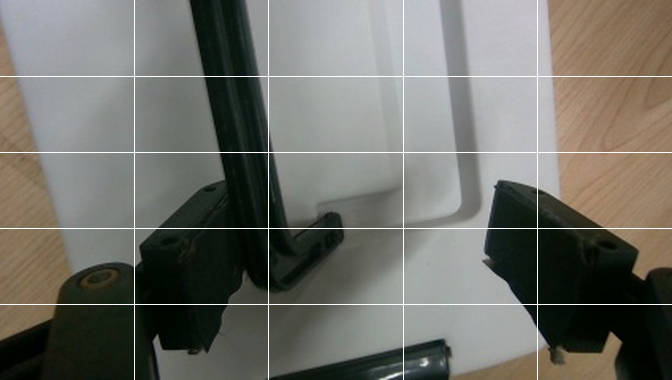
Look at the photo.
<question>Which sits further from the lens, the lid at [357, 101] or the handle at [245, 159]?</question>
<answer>The lid</answer>
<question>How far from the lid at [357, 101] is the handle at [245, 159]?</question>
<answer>2.3 in</answer>
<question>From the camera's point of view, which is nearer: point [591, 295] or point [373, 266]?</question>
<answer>Point [591, 295]</answer>
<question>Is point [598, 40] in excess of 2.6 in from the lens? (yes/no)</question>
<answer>Yes</answer>
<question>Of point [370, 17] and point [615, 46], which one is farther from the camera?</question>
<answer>Point [615, 46]</answer>
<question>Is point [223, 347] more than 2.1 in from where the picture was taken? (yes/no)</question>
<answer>Yes</answer>
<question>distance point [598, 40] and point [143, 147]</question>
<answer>7.5 in</answer>
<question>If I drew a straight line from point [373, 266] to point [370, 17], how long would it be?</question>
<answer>3.4 in</answer>
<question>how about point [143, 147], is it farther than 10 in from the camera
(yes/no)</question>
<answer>No</answer>
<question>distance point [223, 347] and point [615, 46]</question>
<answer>8.2 in</answer>
